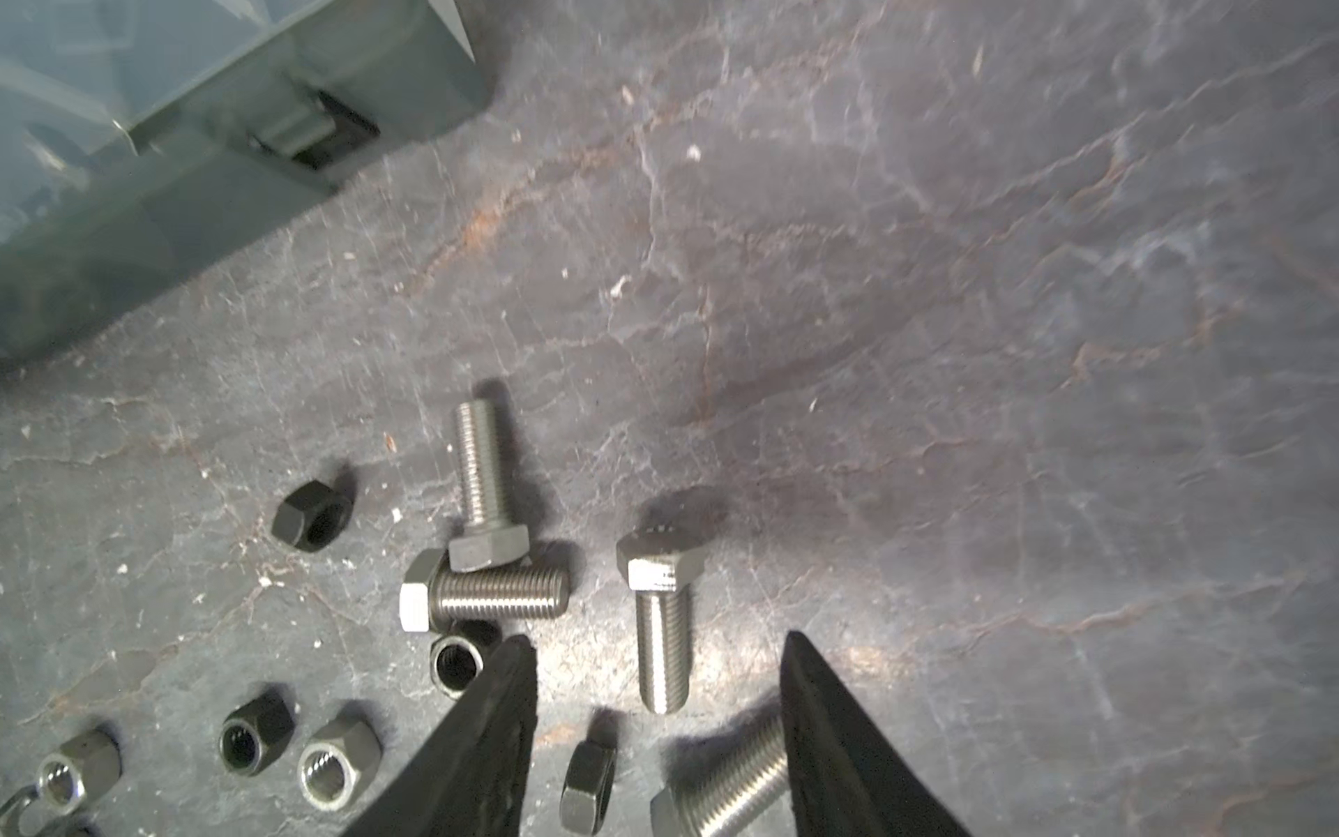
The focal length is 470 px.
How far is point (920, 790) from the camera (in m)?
0.06
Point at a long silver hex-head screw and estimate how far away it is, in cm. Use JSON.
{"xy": [708, 809], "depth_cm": 13.8}
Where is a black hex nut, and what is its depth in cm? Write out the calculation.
Position in the image: (314, 513)
Edge pixels: (282, 502), (340, 531)
Size in pixels = sqrt((340 - 282)^2 + (531 - 502)^2) = 65 px
Physical size: about 2.2 cm
Depth = focal length * physical size / size in pixels = 470 * 2.2 / 65 = 15.9 cm
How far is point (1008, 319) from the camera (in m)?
0.14
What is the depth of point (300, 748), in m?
0.18
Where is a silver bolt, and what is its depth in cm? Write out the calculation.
Position in the image: (495, 542)
Edge pixels: (472, 400), (491, 566)
Size in pixels = sqrt((491 - 472)^2 + (566 - 400)^2) = 167 px
Physical size: about 5.0 cm
Depth = focal length * physical size / size in pixels = 470 * 5.0 / 167 = 14.1 cm
